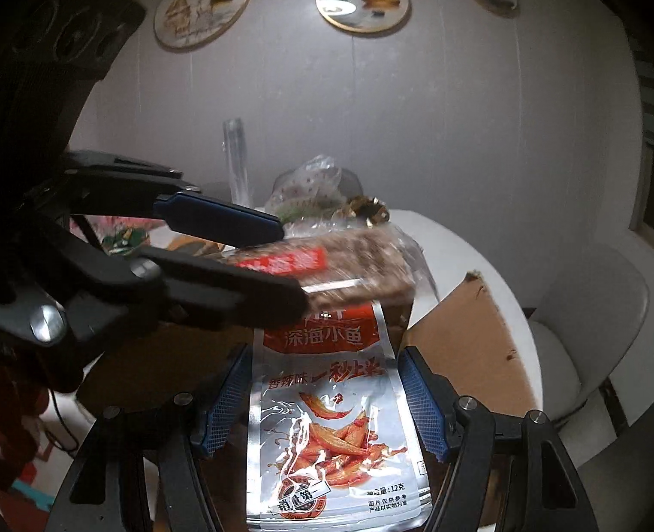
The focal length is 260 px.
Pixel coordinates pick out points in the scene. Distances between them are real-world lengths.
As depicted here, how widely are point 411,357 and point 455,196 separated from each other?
4.064 ft

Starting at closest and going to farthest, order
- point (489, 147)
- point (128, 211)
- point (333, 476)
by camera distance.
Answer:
point (333, 476)
point (128, 211)
point (489, 147)

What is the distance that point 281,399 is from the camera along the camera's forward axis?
96 mm

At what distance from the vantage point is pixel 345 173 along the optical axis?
1.104 m

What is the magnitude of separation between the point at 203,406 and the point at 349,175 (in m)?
1.124

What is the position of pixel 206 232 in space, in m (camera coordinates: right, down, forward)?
(-0.056, -0.016, 0.113)

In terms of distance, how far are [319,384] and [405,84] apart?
3.983 feet

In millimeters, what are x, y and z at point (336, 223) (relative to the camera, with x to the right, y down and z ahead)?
(22, -95, 579)

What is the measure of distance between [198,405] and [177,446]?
1.9 cm

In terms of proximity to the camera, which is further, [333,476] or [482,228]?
[482,228]

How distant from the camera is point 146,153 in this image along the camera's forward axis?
1.174m

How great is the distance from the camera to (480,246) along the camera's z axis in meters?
1.233

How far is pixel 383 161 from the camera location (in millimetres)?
1108

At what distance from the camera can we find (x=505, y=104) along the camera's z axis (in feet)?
2.768

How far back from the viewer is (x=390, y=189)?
1.166 metres

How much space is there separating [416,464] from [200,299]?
95mm

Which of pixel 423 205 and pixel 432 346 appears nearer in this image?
pixel 432 346

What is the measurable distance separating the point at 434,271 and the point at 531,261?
124.0cm

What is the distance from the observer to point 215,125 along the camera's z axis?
42.97 inches

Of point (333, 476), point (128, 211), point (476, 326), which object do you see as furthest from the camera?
point (476, 326)

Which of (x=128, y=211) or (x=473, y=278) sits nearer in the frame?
(x=128, y=211)

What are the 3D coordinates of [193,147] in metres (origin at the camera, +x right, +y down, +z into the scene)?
(-0.689, -0.627, 1.155)

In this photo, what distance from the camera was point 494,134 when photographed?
3.071 feet
